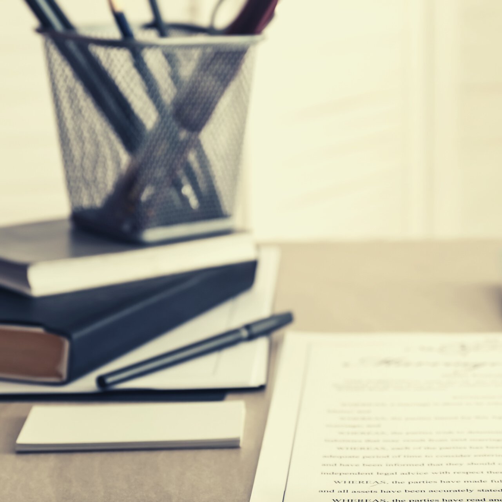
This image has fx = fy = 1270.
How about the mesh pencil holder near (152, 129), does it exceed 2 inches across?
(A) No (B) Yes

B

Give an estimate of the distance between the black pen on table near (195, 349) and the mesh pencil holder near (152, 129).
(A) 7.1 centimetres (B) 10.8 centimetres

B

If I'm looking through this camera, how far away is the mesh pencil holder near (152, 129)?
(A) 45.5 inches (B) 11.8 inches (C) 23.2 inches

C

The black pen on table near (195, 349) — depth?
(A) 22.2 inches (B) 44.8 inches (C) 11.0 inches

A

